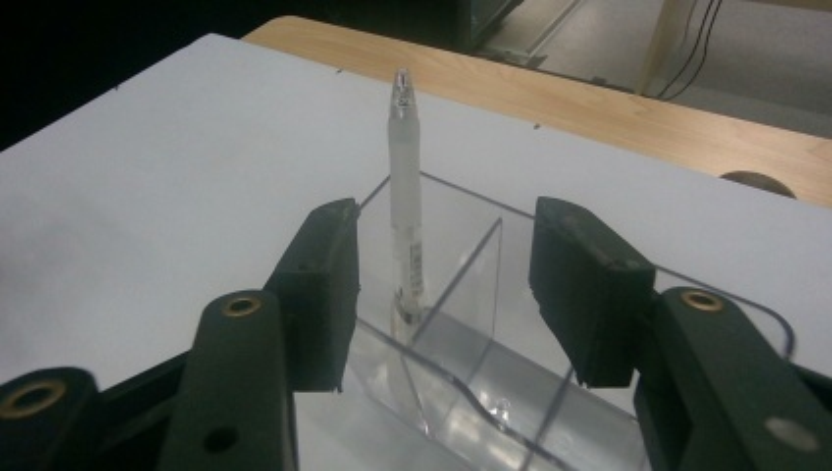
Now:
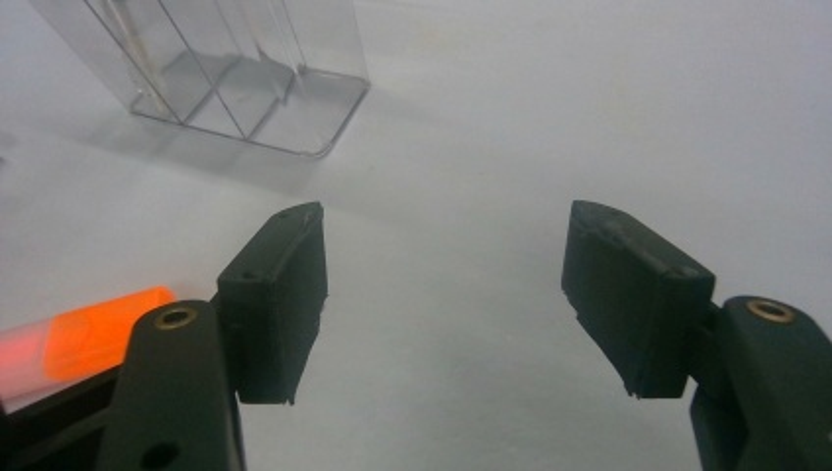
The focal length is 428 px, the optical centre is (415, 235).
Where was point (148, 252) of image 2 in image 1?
out of view
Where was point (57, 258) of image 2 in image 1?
out of view
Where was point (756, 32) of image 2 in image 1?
out of view
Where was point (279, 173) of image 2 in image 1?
out of view
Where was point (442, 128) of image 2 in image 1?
out of view
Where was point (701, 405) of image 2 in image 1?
on the gripper
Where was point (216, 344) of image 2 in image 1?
on the gripper
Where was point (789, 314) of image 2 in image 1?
on the gripper
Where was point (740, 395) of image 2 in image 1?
on the gripper
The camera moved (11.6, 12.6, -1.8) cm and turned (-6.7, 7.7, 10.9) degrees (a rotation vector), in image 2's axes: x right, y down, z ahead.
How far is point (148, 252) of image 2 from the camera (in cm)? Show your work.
Match in image 1: out of view, so can't triangulate
Estimated depth ~ 18.4 cm
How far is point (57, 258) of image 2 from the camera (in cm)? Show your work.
Match in image 1: out of view, so can't triangulate
Estimated depth ~ 18.7 cm
